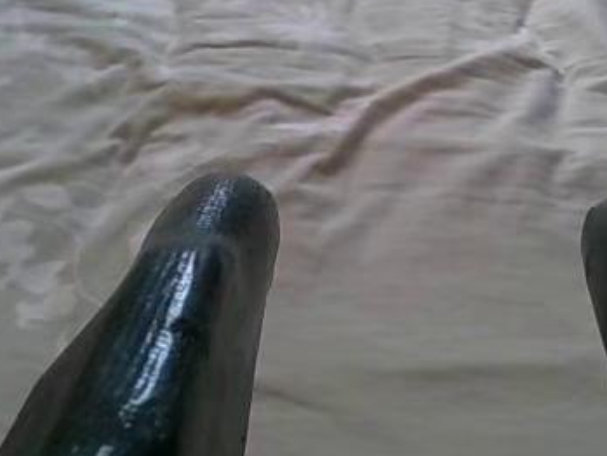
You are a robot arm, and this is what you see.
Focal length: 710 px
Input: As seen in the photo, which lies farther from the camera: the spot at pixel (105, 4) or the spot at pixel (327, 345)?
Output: spot at pixel (105, 4)
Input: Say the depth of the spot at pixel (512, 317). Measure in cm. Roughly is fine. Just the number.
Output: 34
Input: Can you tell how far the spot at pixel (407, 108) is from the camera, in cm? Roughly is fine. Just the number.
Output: 45
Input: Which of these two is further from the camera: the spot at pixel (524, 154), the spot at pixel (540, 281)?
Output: spot at pixel (524, 154)
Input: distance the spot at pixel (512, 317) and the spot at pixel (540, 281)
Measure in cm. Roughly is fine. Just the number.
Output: 3
